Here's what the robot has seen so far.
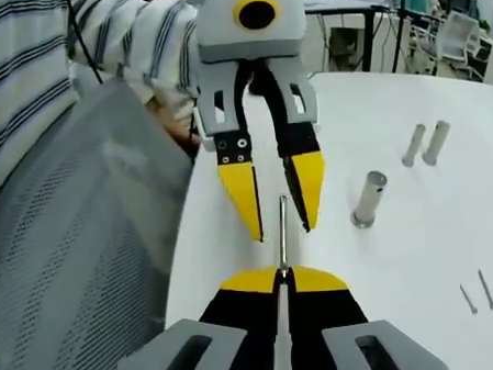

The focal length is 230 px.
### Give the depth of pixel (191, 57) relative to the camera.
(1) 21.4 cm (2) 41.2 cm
(1)

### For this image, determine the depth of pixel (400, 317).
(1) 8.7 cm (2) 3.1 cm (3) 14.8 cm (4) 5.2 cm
(3)

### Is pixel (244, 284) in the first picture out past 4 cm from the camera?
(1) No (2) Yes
(2)

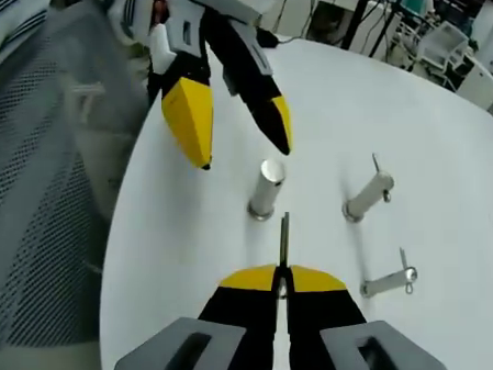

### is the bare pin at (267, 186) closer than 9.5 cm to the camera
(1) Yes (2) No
(2)

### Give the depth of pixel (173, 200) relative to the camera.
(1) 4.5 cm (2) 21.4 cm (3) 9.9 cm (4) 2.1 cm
(2)

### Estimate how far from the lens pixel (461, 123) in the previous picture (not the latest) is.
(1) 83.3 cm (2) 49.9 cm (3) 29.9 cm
(3)

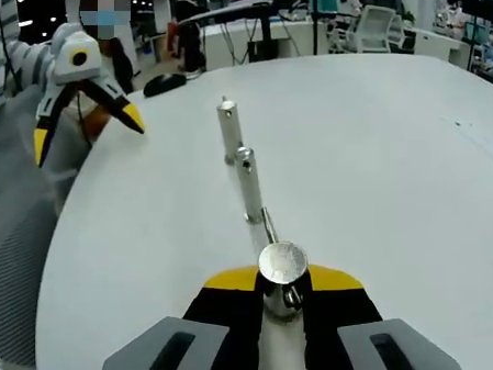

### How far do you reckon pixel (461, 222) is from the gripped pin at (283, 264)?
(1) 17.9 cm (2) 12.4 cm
(1)

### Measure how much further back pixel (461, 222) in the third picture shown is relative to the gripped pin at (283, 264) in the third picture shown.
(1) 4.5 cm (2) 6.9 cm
(1)

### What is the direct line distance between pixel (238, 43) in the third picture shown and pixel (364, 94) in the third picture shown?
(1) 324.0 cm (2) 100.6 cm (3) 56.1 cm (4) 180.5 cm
(4)

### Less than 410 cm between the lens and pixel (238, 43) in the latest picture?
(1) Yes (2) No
(1)

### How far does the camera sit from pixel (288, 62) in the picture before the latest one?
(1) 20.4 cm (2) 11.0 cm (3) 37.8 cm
(3)

